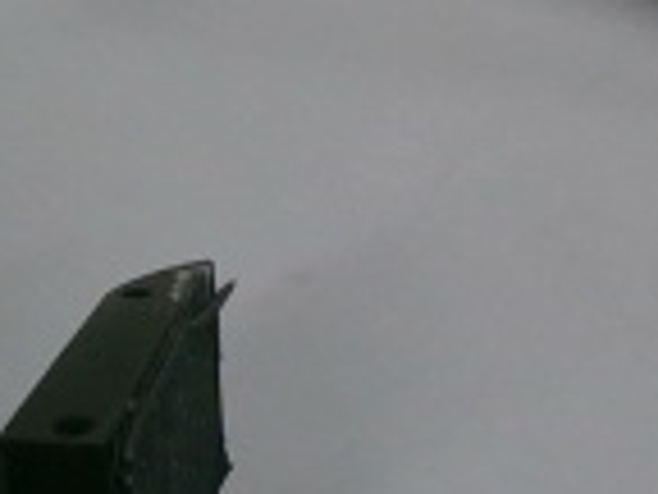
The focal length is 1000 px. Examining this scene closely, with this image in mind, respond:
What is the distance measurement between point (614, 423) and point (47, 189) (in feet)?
0.35

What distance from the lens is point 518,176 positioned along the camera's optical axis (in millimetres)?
199

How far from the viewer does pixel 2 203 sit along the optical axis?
17.1cm

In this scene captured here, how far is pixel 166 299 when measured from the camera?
0.10 m

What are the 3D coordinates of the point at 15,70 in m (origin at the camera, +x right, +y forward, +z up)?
(-0.056, 0.185, 0.031)

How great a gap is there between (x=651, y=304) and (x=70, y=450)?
0.472 feet

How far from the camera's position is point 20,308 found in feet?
0.53

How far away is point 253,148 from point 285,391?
49mm

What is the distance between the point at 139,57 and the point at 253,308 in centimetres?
5.6

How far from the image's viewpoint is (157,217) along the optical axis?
0.18 meters

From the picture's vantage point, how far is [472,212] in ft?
0.63

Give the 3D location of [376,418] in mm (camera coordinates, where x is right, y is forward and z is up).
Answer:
(8, 165, -29)

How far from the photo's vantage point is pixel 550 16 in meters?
0.23

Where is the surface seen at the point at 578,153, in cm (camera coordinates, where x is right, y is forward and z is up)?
(5.2, 20.6, 1.9)

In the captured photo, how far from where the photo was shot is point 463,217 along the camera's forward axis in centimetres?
19.1

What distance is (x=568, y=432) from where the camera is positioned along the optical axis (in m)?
0.17
